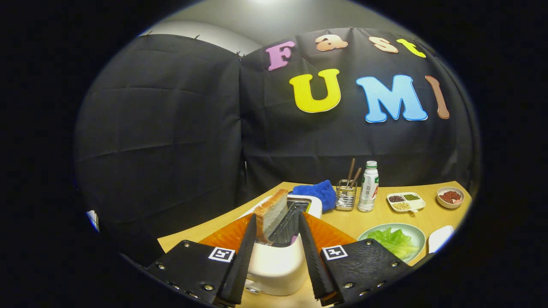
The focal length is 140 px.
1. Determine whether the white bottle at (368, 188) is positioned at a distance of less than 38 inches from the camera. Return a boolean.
true
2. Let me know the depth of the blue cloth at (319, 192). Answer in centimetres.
Estimated at 51.7 centimetres.
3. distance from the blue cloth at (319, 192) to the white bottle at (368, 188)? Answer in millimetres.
approx 196 millimetres
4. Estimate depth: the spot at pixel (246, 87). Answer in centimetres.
Roughly 93.8 centimetres from the viewpoint.
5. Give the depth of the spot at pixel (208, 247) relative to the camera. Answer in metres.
Roughly 0.062 metres from the viewpoint.
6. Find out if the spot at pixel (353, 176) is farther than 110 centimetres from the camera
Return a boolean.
false
